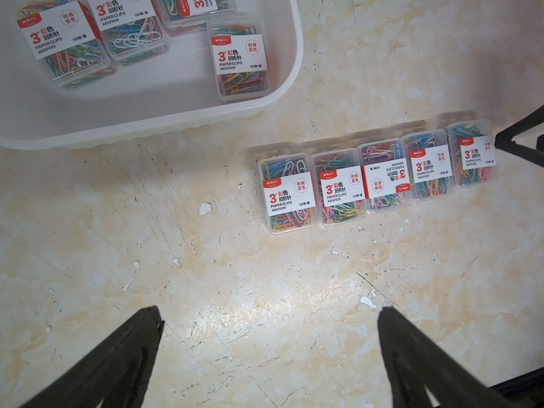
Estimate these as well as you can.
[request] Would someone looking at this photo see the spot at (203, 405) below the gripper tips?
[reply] Yes.
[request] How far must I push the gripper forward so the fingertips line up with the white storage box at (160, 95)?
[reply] 0.179 m along the approach axis.
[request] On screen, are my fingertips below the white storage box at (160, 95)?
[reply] Yes.
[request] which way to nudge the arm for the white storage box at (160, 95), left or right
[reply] Left.
